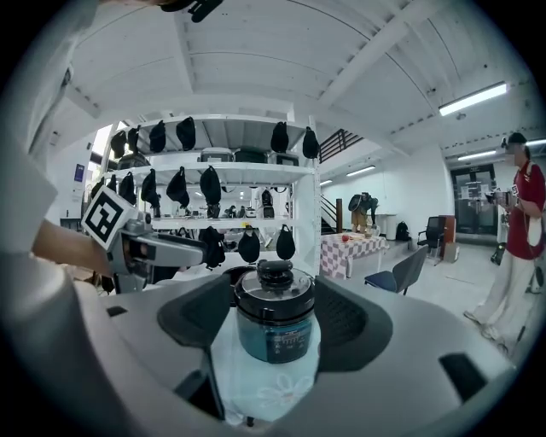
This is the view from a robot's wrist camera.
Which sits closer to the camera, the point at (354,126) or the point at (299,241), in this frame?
the point at (299,241)
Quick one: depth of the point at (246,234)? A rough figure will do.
3 ft
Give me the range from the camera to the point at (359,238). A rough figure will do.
5 ft
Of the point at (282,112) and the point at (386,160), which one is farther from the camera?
the point at (386,160)
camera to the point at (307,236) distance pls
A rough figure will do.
5 ft
